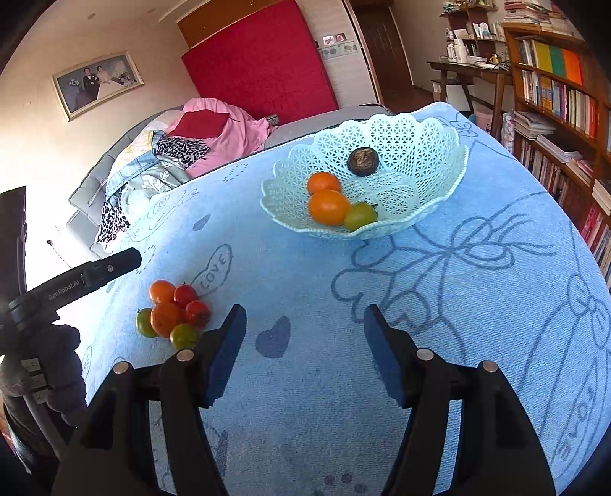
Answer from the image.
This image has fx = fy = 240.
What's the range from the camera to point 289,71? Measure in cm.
Its depth is about 230.4 cm.
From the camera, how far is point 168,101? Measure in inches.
Around 83.1 in.
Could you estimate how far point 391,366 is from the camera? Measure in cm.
Depth: 7.5 cm.
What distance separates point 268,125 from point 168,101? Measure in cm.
They're about 148.0 cm apart.
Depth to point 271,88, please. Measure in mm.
I'd say 2481 mm.
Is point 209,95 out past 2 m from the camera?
yes
